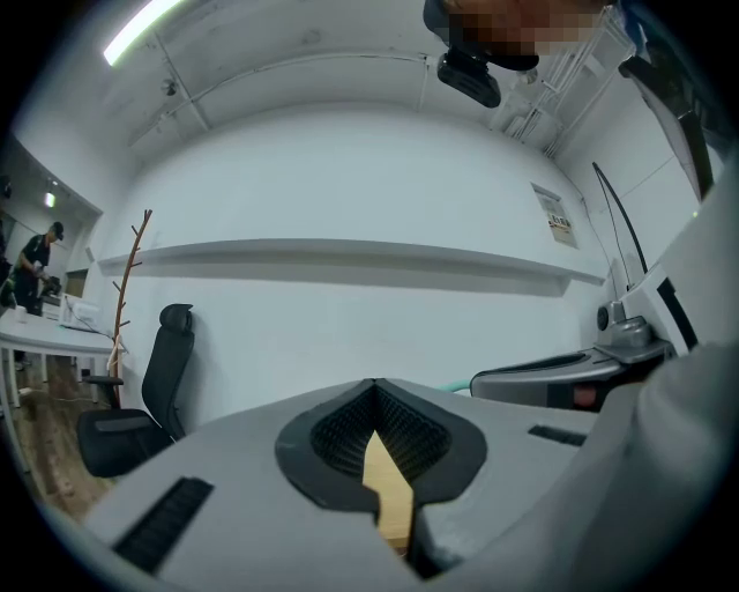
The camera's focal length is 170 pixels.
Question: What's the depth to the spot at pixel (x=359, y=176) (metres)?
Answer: 0.869

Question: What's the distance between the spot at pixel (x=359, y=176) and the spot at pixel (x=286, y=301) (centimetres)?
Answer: 78.8

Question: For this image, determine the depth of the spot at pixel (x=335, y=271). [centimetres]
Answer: 89.0

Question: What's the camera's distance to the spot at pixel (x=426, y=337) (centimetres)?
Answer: 82.8

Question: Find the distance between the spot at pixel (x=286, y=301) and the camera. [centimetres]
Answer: 83.4

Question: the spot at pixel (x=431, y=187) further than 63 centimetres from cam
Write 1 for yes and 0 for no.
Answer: 1

